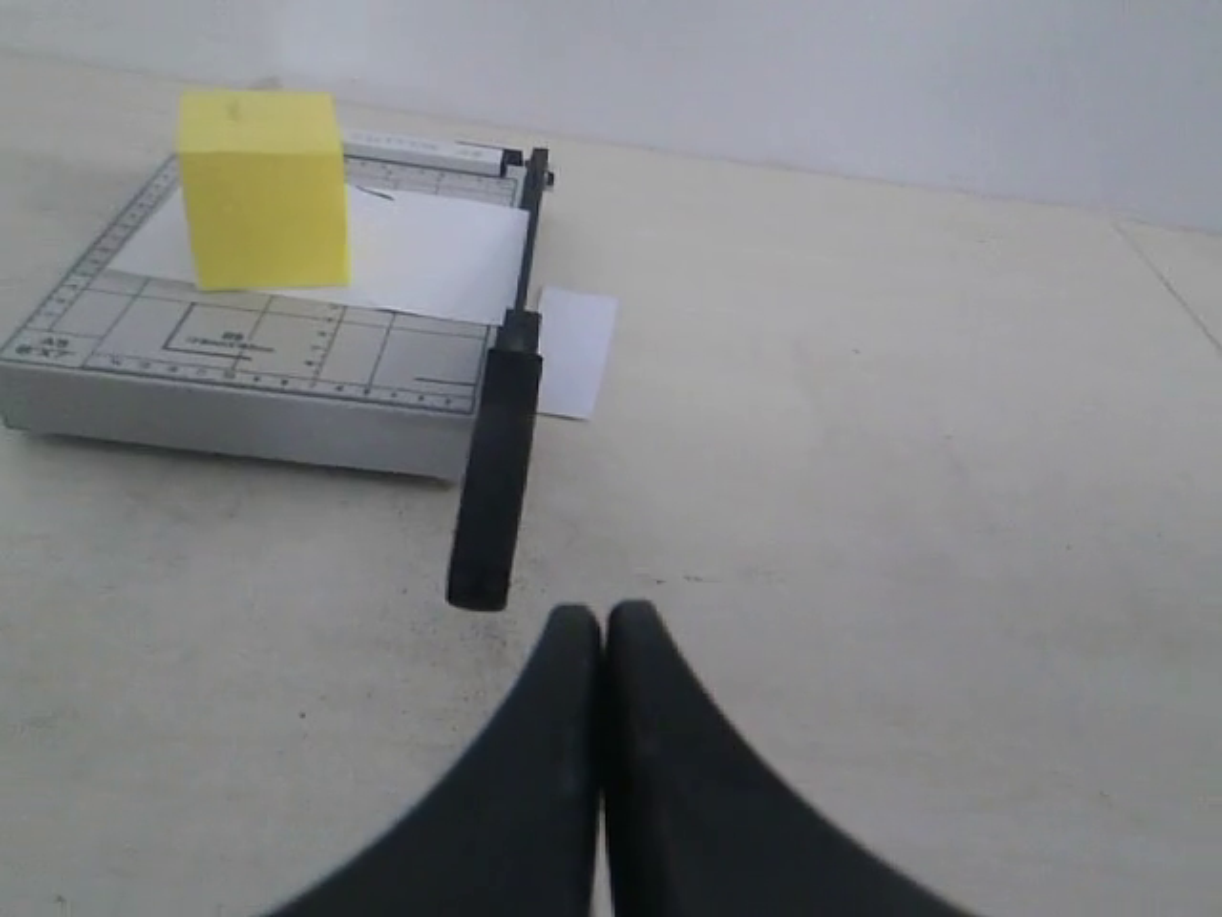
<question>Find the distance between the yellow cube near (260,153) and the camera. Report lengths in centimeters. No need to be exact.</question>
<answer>36</answer>
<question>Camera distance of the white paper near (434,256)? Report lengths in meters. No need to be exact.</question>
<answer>0.43</answer>
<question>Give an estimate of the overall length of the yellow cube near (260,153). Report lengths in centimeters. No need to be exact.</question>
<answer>8</answer>
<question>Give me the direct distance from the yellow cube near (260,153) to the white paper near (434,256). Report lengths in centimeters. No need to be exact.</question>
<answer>9</answer>
